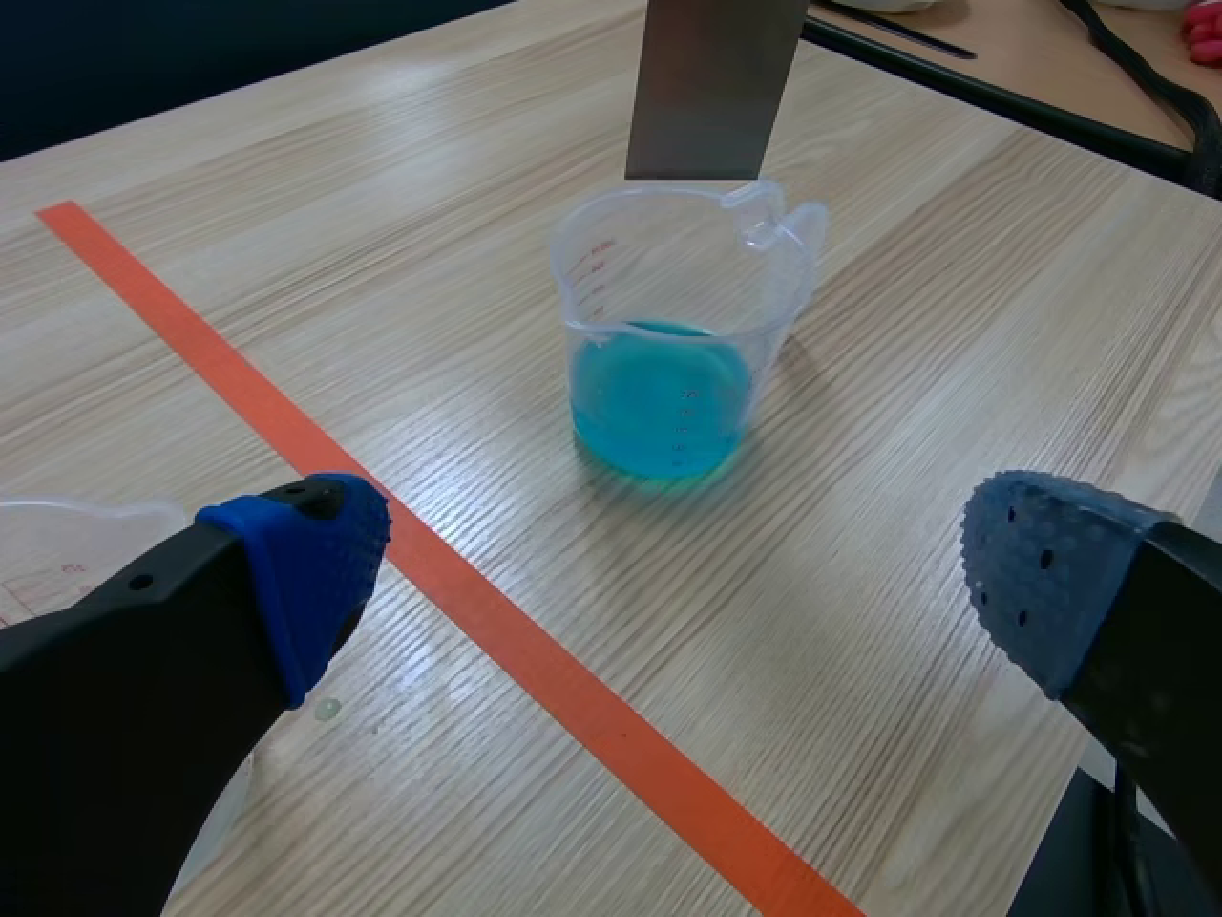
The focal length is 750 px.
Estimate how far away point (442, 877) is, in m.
0.212
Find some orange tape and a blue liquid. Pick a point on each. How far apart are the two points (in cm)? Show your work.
Orange tape: at (701, 812), depth ≈ 22.8 cm
Blue liquid: at (659, 402), depth ≈ 27.4 cm
Gap across the image ≈ 13.0 cm
Depth gap = 27.4 - 22.8 = 4.6 cm
Distance = √(gap across the image² + depth gap²) = √(13.0² + 4.6²) = 13.8 cm
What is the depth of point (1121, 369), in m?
0.375
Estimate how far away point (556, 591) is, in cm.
27.4
